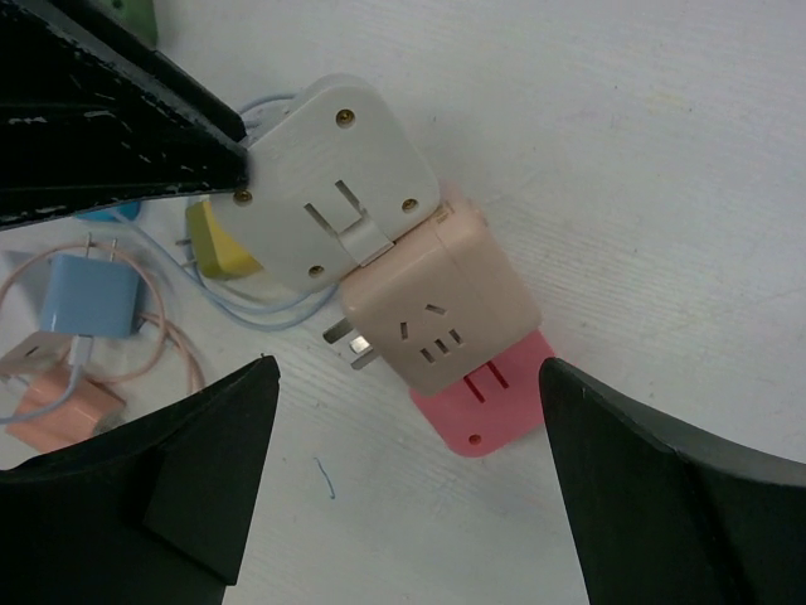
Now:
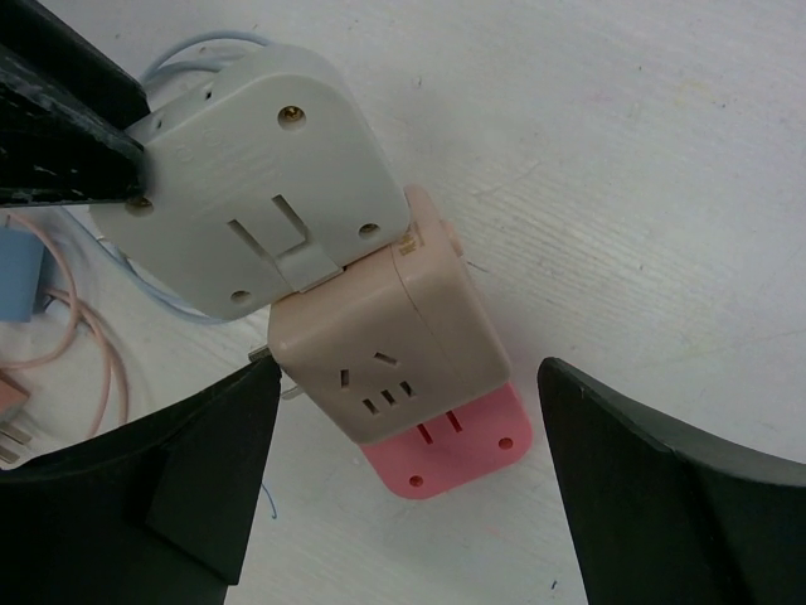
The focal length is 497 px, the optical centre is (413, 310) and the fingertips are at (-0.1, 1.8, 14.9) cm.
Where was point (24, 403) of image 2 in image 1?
[121, 411]
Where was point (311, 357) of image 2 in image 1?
[376, 313]
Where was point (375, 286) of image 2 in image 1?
[420, 251]
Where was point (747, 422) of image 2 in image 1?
[748, 379]
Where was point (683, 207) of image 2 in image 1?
[666, 196]
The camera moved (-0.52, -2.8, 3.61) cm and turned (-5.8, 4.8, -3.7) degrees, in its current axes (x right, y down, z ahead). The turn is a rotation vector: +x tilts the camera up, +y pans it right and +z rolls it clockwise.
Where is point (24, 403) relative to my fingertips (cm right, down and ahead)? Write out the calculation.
In image 1: (121, 411)
Lens distortion: small
Corrected for the turn = (121, 411) rotated by (5.8, -4.8, 3.7) degrees = (62, 343)
Parallax in y = 343 − 403 = -60 px
Pixels from centre = 343 − 310 = 33 px
Depth = (focal length × move down − pixels from centre × move ahead) ÷ parallax = (497 × (-2.8) − 33 × 3.61) ÷ (-60) = (-1391.6 − 119.13) ÷ (-60) = -1510.73 ÷ (-60) = 25.2 cm
Right of the camera ≈ -20.0 cm
Down from the camera ≈ 4.8 cm
From the fingertips = (right, down, depth) − fingertips = (-20.0, 4.8, 25.2) − (-0.1, 1.8, 14.9) = (-19.9, 3.0, 10.3) cm
If I closed now, would that point be between the fingertips? no
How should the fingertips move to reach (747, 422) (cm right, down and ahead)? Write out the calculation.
In image 1: (748, 379)
Lens distortion: small
Corrected for the turn = (748, 379) rotated by (5.8, -4.8, 3.7) degrees = (684, 345)
Parallax in y = 345 − 422 = -77 px
Pixels from centre = 345 − 310 = 35 px
Depth = (focal length × move down − pixels from centre × move ahead) ÷ parallax = (497 × (-2.8) − 35 × 3.61) ÷ (-77) = (-1391.6 − 126.35) ÷ (-77) = -1517.95 ÷ (-77) = 19.7 cm
Right of the camera ≈ 13.4 cm
Down from the camera ≈ 4.5 cm
From the fingertips = (right, down, depth) − fingertips = (13.4, 4.5, 19.7) − (-0.1, 1.8, 14.9) = (13.5, 2.7, 4.8) cm
If I closed now, would that point be between the fingertips? no
